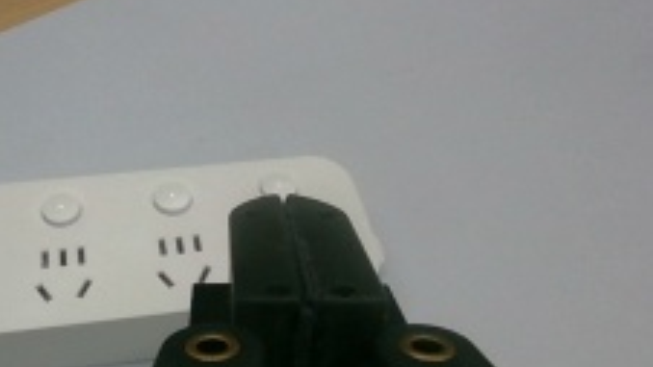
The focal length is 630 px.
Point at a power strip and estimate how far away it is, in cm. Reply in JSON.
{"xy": [18, 278], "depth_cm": 22.1}
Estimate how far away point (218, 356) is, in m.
0.076
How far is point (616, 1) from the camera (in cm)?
40.1
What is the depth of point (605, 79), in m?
0.354
